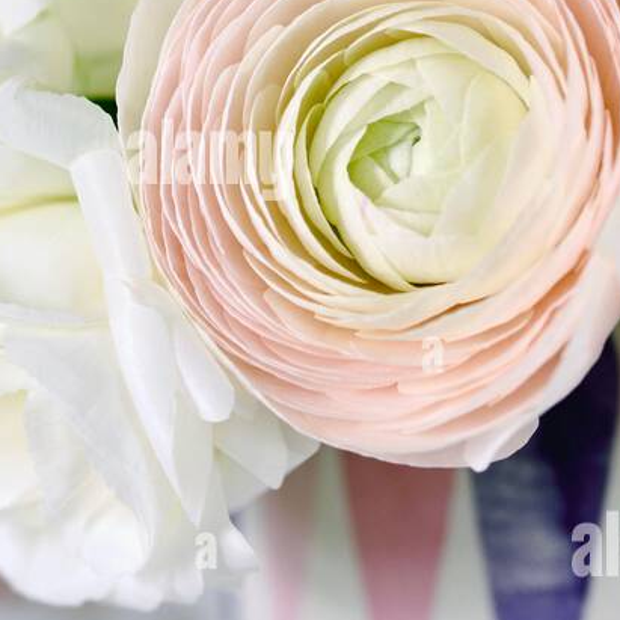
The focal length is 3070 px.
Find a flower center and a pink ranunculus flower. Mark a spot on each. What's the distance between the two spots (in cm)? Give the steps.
Flower center: pixel (418, 159), depth ≈ 32.3 cm
Pink ranunculus flower: pixel (402, 144), depth ≈ 32.7 cm
Difference in the image plane ≈ 0.2 cm
Depth difference = 32.7 - 32.3 = 0.4 cm
Total distance = √(difference in the image plane² + depth difference²) = √(0.2² + 0.4²) = 0.4 cm
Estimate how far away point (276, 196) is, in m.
0.325
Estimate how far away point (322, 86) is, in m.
0.327
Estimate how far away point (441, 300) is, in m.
0.317
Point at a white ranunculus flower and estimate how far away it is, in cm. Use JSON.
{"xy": [36, 347], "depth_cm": 33.1}
